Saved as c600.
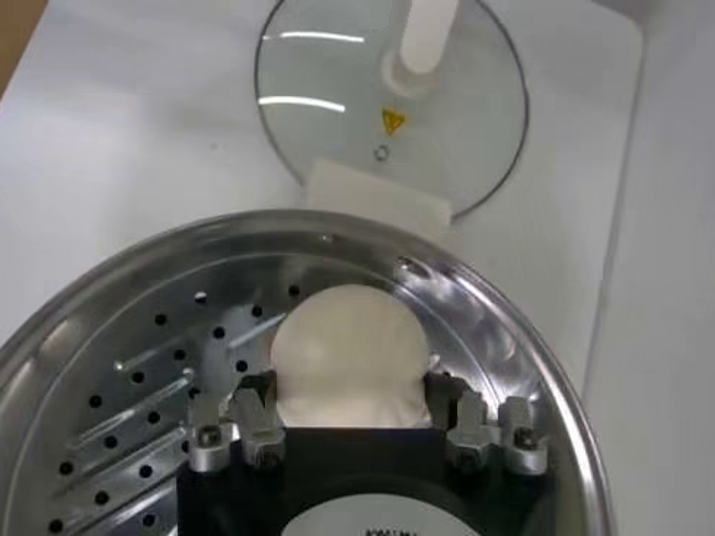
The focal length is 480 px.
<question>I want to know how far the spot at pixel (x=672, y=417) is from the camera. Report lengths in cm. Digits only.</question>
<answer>37.9</answer>
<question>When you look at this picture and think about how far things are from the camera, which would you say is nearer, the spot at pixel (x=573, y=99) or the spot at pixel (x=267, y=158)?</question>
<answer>spot at pixel (x=267, y=158)</answer>
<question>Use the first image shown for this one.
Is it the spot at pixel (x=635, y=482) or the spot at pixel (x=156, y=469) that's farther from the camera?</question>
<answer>spot at pixel (x=635, y=482)</answer>
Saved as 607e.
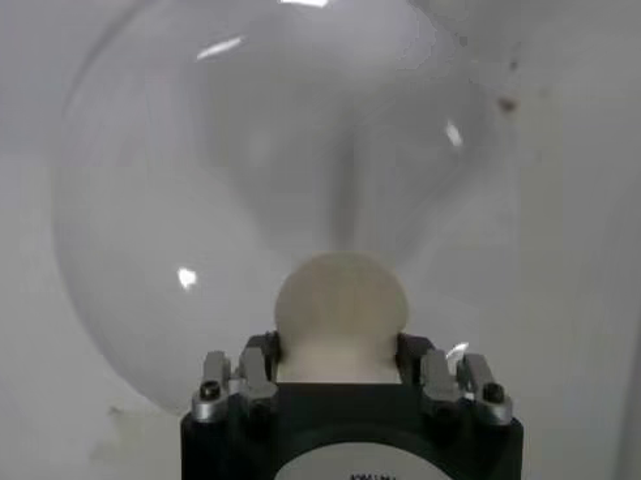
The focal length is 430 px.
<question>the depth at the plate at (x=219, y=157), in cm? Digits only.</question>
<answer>27.2</answer>
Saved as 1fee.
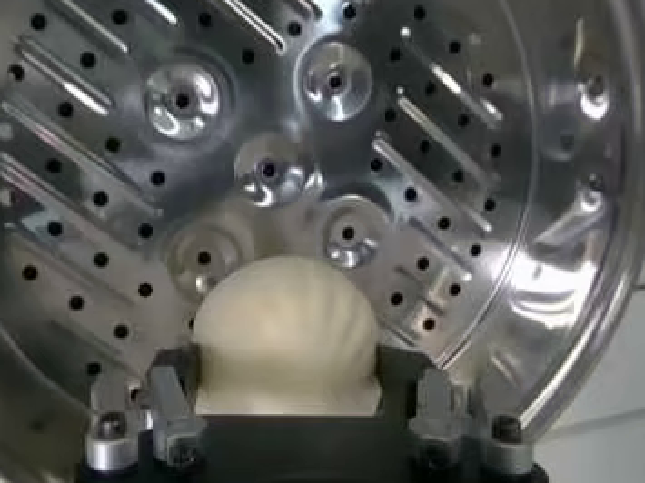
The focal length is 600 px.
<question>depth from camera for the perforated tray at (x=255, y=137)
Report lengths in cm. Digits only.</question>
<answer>27.4</answer>
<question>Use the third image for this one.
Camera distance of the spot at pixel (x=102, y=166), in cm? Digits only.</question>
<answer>25.6</answer>
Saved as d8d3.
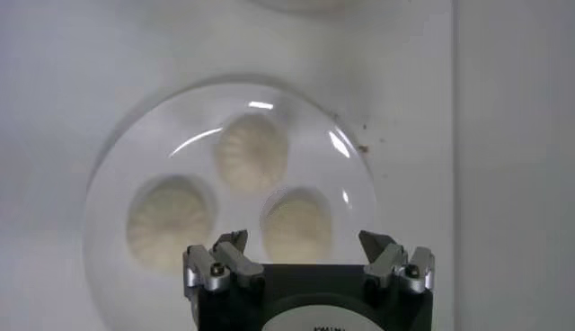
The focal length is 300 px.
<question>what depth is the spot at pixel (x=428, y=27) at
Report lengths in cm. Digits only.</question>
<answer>44.1</answer>
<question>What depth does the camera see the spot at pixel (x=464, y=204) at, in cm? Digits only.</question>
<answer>42.2</answer>
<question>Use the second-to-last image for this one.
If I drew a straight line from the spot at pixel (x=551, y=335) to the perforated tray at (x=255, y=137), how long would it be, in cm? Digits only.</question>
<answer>16.1</answer>
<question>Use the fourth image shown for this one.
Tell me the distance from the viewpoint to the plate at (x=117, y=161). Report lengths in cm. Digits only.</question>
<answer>28.5</answer>
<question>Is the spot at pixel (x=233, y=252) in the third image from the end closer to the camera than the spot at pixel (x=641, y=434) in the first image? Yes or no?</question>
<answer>Yes</answer>
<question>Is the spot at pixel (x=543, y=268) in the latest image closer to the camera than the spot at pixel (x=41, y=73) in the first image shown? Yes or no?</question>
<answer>Yes</answer>
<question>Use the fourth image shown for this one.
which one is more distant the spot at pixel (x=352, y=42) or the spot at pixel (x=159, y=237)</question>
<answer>spot at pixel (x=352, y=42)</answer>
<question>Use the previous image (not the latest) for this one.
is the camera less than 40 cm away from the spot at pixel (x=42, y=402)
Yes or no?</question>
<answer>Yes</answer>
